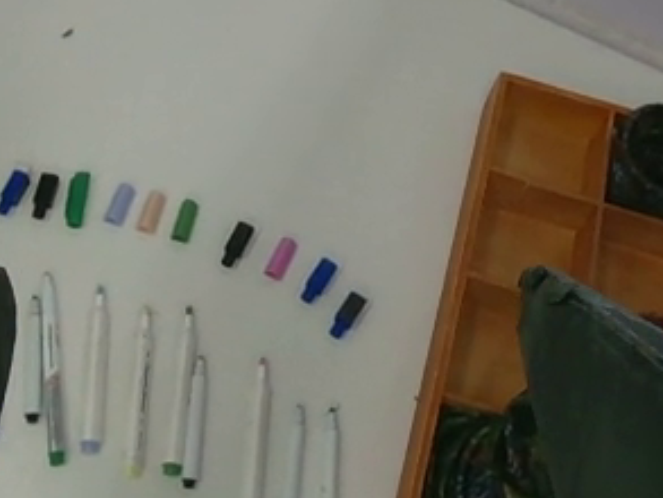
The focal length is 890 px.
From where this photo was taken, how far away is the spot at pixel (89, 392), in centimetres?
~57.2 cm
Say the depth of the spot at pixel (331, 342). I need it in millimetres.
~611 mm
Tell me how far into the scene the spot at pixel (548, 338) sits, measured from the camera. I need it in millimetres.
~137 mm
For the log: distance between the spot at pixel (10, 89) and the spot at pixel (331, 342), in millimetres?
~311 mm
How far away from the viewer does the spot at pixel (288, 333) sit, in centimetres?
~61.0 cm
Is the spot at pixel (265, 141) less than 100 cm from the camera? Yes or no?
yes
